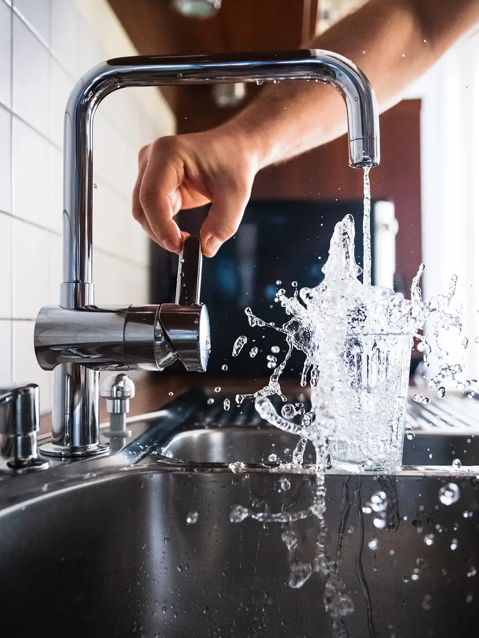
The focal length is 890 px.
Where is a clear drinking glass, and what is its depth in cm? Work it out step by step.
Location: (371, 402)
Endpoints: (363, 469), (378, 334)
Size in the image = √((378 − 363)² + (469 − 334)²) = 136 px
Physical size ≈ 11.6 cm
Distance = focal length × physical size / size in the image = 890 × 11.6 / 136 = 75.9 cm
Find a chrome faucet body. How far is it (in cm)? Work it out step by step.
Location: (77, 289)
Endpoints: (51, 452), (262, 53)
Size in the image = √((262 − 51)² + (452 − 53)²) = 451 px
Physical size ≈ 37.4 cm
Distance = focal length × physical size / size in the image = 890 × 37.4 / 451 = 73.8 cm
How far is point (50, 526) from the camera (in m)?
0.659
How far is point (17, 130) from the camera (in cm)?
83.5
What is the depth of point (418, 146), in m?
1.048
